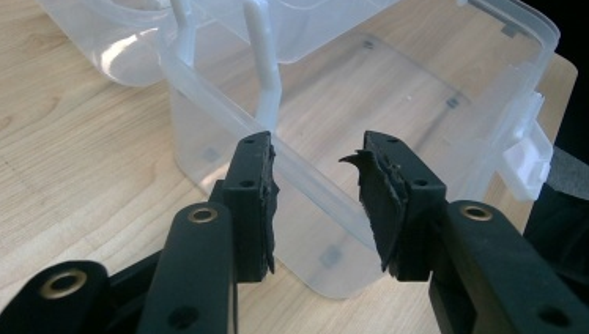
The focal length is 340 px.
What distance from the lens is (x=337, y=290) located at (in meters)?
0.227

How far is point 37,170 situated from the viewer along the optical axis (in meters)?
0.228

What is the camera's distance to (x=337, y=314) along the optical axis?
22.1 cm

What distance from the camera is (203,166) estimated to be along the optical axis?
8.97 inches

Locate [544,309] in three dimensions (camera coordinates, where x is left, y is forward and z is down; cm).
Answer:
(-3.8, 5.2, 2.2)

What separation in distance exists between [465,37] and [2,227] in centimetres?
56.1

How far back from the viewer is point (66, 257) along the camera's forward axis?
20.2cm

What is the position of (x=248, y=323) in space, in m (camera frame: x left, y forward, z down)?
(0.028, 0.205, 0.094)

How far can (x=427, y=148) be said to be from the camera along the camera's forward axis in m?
0.332

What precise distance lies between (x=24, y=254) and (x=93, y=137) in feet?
0.300

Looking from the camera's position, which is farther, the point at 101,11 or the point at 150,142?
the point at 150,142

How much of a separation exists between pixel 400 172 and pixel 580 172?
1.738 metres

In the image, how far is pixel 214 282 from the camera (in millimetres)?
57

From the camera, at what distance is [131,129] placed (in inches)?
10.41

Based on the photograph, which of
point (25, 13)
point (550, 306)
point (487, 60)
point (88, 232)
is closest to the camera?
point (550, 306)

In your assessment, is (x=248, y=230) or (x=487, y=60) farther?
(x=487, y=60)

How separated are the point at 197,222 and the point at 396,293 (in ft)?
0.671
